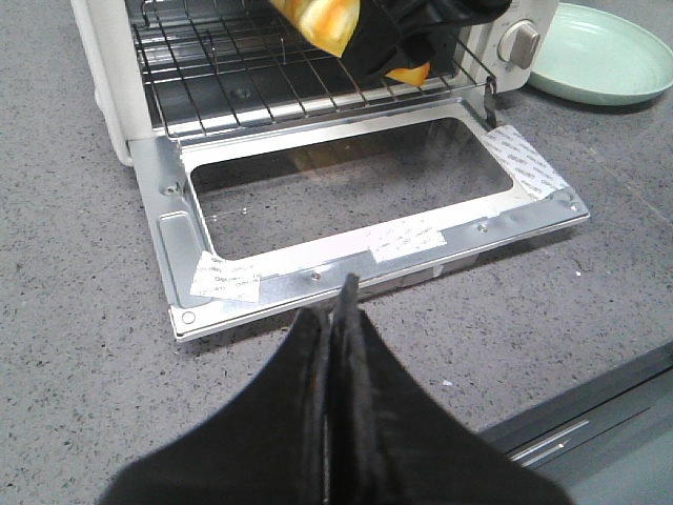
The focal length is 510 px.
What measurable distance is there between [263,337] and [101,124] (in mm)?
251

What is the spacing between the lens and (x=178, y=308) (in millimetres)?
281

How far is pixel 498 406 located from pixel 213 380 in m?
0.163

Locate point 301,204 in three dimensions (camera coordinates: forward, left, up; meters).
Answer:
(0.394, 0.028, 0.019)

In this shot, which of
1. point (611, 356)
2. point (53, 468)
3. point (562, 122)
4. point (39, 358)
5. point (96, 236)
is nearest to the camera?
point (53, 468)

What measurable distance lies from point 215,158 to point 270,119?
57 millimetres

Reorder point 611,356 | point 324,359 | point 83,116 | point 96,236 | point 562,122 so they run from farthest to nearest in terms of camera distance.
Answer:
point 562,122 > point 83,116 > point 96,236 > point 611,356 > point 324,359

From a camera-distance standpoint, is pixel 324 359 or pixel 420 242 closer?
pixel 324 359

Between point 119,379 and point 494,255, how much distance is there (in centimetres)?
25.9

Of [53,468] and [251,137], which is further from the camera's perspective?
[251,137]

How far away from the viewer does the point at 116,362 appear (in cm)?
29.7

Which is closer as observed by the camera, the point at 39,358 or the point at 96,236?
the point at 39,358

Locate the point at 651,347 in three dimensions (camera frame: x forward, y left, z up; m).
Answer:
(0.333, -0.201, -0.076)

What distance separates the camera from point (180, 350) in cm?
30.5

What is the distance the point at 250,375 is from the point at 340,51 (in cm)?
22.3

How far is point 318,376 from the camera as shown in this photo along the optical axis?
0.305 ft

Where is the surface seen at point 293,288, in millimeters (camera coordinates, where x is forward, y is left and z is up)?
(298, 25, -35)

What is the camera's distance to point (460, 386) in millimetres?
303

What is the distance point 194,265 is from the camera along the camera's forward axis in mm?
301

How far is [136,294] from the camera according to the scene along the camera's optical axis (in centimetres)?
32.8

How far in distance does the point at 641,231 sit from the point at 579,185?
0.060m

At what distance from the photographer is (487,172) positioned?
0.407 metres

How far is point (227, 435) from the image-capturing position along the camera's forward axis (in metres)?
0.067
